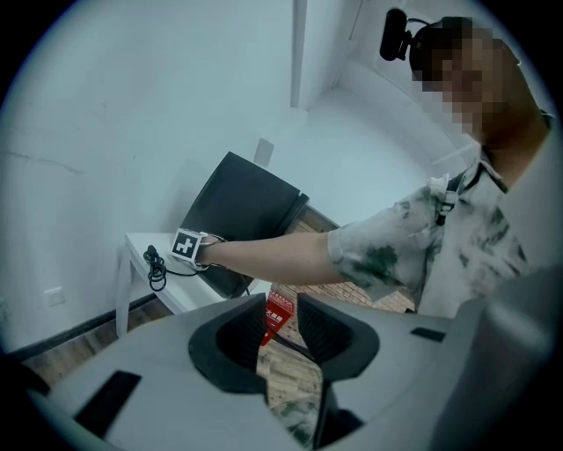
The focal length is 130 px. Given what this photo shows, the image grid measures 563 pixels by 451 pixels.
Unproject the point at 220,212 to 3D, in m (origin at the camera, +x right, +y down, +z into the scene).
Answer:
(-0.226, -0.051, 0.464)

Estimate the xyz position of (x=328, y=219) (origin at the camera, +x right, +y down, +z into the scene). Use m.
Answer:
(0.430, -0.061, 1.171)

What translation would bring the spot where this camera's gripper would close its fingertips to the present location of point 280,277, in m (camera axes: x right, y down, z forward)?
(-0.010, 0.050, 0.147)

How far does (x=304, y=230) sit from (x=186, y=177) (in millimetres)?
1074

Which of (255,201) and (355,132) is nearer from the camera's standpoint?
(255,201)

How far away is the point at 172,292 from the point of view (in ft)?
1.00

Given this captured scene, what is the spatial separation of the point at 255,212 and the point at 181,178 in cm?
48.7

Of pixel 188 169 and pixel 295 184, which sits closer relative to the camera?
pixel 188 169

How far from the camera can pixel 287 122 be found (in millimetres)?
1072

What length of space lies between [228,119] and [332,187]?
0.98 meters

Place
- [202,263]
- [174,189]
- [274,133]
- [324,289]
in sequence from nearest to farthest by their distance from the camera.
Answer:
[202,263], [174,189], [274,133], [324,289]

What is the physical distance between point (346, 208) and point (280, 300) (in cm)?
106.5

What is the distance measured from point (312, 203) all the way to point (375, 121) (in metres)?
1.42

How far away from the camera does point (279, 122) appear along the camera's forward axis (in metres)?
1.04

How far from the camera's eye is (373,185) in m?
1.16

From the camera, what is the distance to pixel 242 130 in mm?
763

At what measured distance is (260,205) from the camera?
446mm

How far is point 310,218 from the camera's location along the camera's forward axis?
1.32m

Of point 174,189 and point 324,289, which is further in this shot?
point 324,289

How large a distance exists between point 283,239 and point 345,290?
1370 mm

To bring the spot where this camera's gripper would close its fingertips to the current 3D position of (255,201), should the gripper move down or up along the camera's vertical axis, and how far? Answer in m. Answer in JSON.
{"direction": "up", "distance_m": 0.141}

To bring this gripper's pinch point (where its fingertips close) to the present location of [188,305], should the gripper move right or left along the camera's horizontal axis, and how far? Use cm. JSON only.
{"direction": "left", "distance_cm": 27.9}

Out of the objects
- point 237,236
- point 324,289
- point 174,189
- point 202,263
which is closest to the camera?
point 202,263

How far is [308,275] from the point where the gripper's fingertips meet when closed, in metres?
0.14

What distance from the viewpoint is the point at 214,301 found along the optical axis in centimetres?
39.3

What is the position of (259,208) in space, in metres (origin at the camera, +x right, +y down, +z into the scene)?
(-0.073, -0.062, 0.446)

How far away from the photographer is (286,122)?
1068 millimetres
